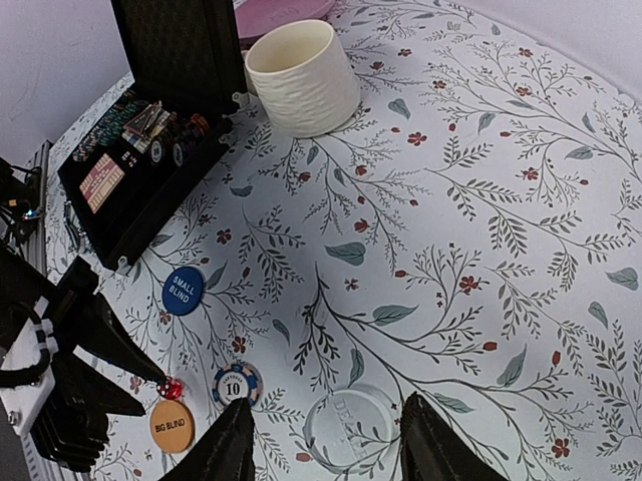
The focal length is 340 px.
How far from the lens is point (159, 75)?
1.375 feet

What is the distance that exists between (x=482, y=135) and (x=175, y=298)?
0.32 meters

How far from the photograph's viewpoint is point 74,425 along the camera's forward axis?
97 millimetres

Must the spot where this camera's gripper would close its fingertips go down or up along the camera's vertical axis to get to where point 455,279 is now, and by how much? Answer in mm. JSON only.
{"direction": "up", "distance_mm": 23}

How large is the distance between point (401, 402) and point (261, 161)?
0.26 meters

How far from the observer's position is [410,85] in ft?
1.08

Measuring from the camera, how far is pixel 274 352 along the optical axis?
25.0cm

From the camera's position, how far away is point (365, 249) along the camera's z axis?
265mm

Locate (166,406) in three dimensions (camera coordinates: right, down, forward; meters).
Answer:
(-0.135, 0.145, 0.250)

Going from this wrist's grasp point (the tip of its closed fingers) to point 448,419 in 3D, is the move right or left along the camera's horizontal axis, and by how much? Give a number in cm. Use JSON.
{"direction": "right", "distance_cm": 8.2}

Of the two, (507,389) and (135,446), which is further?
(135,446)

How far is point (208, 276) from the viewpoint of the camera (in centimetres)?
29.8

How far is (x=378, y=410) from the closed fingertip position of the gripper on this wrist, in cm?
13.8

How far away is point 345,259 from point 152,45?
0.40 meters

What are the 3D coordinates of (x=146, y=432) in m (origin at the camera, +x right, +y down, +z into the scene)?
(-0.158, 0.175, 0.246)

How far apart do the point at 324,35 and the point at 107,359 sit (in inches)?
12.57

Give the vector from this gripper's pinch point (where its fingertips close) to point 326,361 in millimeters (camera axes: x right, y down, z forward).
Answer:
(2, 36, 142)

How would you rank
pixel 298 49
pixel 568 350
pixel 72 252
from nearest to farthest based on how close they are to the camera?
1. pixel 568 350
2. pixel 298 49
3. pixel 72 252

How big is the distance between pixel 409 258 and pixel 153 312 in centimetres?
24.1

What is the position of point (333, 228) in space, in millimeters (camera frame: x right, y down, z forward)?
(9, -8, 281)

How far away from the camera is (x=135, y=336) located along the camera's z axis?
29.4cm

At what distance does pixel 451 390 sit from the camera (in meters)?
0.20

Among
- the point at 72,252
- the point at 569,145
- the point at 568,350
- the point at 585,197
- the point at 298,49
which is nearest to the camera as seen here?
the point at 568,350

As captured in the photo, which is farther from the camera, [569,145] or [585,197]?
[569,145]

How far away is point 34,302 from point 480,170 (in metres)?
0.33

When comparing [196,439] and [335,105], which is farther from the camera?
[335,105]

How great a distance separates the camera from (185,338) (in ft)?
0.91
